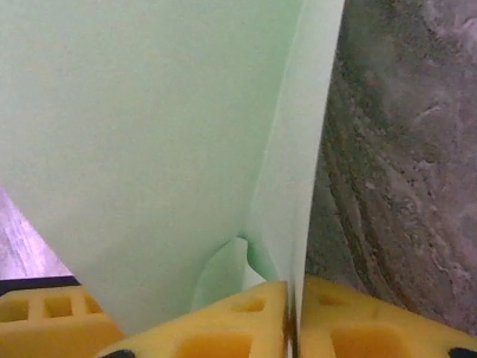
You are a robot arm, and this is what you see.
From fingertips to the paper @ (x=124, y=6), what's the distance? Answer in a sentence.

Measured from the fingertips, the paper @ (x=124, y=6) is 68 mm away.

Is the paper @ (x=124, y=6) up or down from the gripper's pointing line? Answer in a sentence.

In the gripper frame, the vertical direction toward the paper @ (x=124, y=6) is up.

